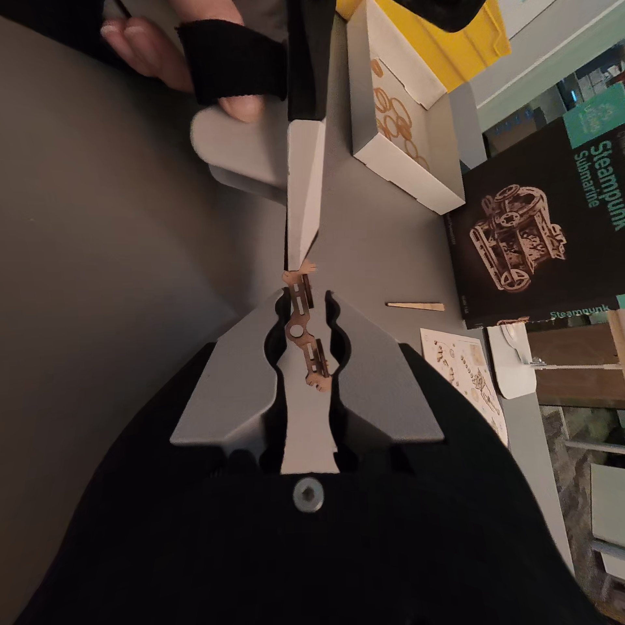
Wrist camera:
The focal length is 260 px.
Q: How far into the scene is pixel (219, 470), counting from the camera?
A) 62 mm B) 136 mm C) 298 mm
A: A)
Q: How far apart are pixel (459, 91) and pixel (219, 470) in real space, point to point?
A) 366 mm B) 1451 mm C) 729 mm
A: C)
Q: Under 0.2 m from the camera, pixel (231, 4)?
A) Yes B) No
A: A)
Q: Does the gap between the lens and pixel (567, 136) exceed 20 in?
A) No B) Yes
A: A)
